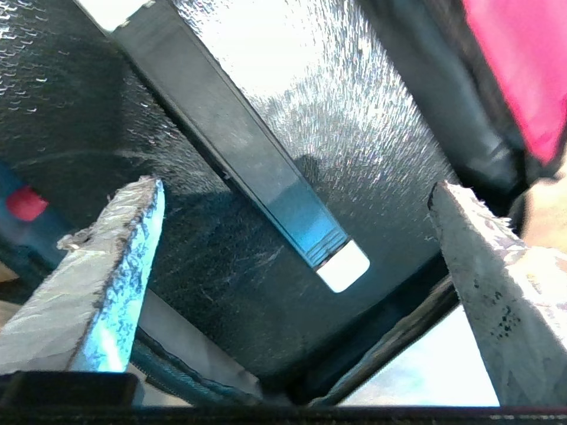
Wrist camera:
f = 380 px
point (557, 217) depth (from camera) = 47.4 cm
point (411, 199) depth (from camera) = 22.4 cm
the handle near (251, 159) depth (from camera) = 17.6 cm
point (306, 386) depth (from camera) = 23.7 cm
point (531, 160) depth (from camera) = 22.6 cm
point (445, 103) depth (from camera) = 20.6 cm
